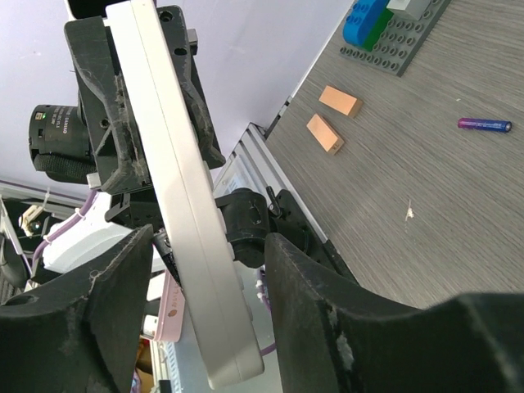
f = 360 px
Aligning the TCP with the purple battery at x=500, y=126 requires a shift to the right.
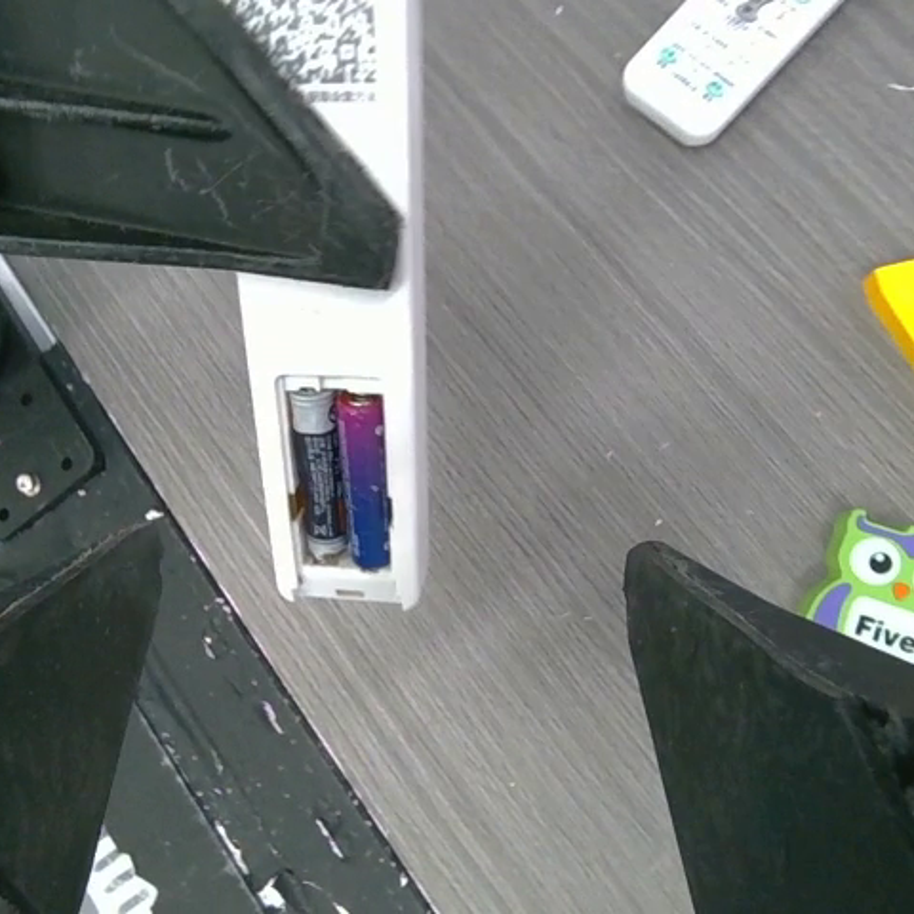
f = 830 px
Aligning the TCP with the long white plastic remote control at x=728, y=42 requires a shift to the right.
